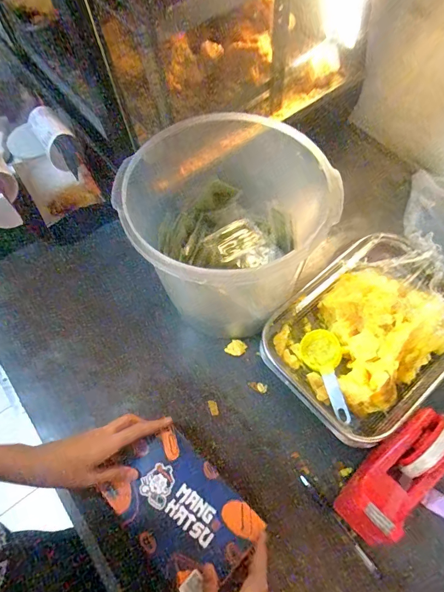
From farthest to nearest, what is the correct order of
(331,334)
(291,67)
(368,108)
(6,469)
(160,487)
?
1. (368,108)
2. (291,67)
3. (331,334)
4. (160,487)
5. (6,469)

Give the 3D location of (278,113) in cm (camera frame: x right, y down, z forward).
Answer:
(9.5, -30.2, 63.2)

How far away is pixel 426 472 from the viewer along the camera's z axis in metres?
0.41

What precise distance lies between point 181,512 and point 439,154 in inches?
26.16

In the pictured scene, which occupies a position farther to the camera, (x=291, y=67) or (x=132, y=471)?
(x=291, y=67)

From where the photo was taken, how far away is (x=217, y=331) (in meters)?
0.59

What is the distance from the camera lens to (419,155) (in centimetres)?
65.4

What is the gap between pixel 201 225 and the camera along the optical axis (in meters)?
0.60

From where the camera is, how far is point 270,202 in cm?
58.7

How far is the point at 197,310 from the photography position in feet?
1.95

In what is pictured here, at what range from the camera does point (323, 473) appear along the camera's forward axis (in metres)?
0.49

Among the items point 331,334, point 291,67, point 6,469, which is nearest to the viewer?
point 6,469

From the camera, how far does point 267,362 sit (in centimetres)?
53.0

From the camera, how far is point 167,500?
1.443 ft

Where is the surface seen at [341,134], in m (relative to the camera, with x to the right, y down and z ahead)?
(0.229, -0.308, 0.726)

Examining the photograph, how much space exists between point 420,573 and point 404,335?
280 mm

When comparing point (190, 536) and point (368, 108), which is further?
point (368, 108)

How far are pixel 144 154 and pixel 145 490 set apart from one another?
0.41 m

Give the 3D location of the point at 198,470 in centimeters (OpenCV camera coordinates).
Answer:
(-2.8, 21.0, 45.5)

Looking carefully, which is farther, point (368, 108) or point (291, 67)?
point (368, 108)

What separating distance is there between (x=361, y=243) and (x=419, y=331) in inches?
6.12

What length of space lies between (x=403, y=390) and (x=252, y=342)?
8.73 inches

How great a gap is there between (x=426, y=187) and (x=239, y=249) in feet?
1.08
